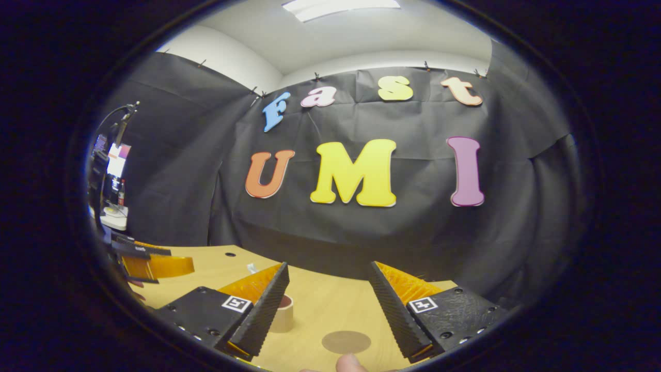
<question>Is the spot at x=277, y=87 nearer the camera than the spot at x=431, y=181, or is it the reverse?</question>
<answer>The spot at x=431, y=181.</answer>
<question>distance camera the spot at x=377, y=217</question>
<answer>23.6 inches.</answer>
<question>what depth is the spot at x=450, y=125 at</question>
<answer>21.9 inches.</answer>
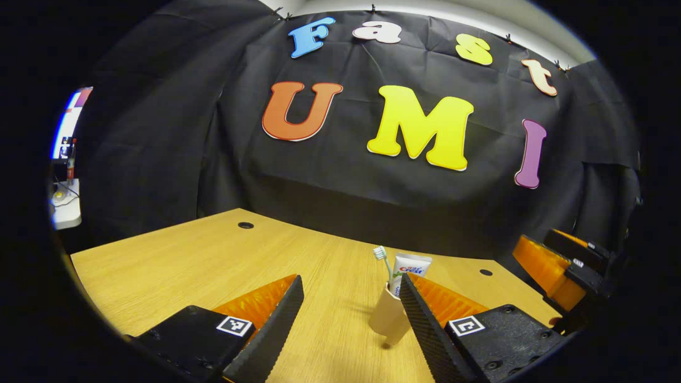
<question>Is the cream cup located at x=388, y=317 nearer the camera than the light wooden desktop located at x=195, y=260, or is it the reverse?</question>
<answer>The cream cup.</answer>
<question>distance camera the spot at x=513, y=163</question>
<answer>20.9 inches.</answer>
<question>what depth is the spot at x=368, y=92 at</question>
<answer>25.3 inches.</answer>
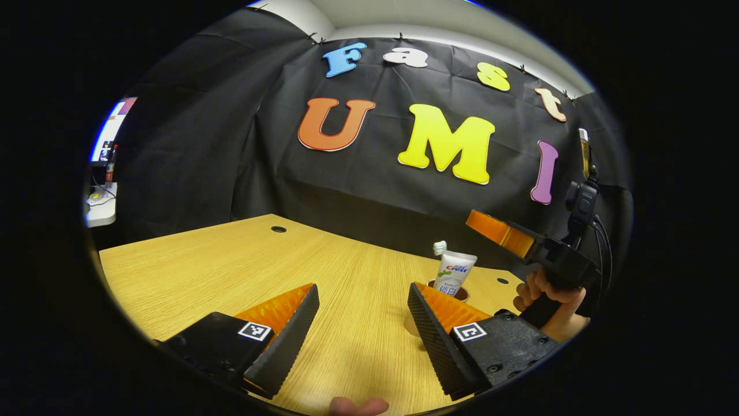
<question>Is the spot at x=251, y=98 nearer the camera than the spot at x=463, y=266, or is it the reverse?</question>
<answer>The spot at x=463, y=266.</answer>
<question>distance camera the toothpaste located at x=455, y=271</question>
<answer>8.0 inches.</answer>
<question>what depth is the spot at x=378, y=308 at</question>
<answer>10.9 inches.</answer>
